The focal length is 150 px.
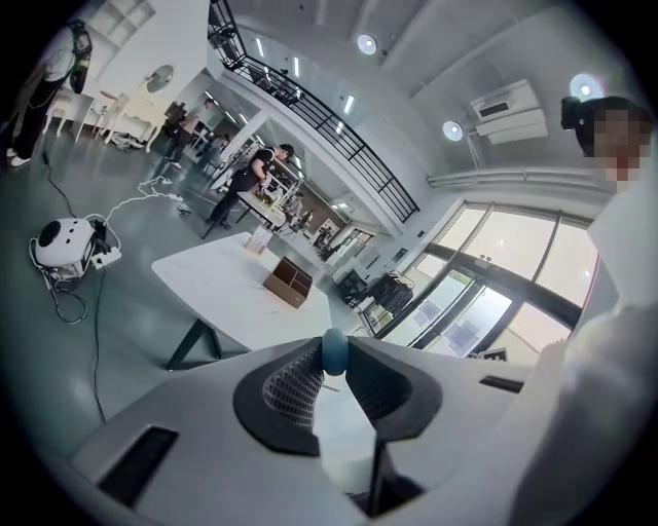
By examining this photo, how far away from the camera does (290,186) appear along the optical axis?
4027 millimetres

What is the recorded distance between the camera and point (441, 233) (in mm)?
3649

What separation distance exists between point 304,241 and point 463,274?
4755mm

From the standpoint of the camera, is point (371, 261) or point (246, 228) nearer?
point (246, 228)

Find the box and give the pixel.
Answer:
(288, 282)

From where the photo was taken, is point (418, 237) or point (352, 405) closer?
point (352, 405)

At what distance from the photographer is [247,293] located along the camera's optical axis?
1.685 ft

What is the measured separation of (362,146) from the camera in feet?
12.646

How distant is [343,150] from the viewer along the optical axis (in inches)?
153.94

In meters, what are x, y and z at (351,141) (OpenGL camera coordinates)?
(0.578, 3.493, -3.839)

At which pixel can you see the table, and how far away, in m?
[205,292], 0.368 m

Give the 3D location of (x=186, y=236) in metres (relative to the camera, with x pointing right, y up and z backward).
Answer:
(-1.675, 0.287, -1.413)

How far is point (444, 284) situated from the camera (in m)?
2.775

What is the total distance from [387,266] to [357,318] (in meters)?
1.594

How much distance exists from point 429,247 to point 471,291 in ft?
5.779

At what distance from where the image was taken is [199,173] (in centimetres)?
315.4

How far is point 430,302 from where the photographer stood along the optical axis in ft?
9.147

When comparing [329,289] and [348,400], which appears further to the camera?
[329,289]

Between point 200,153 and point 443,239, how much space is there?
742.5 centimetres
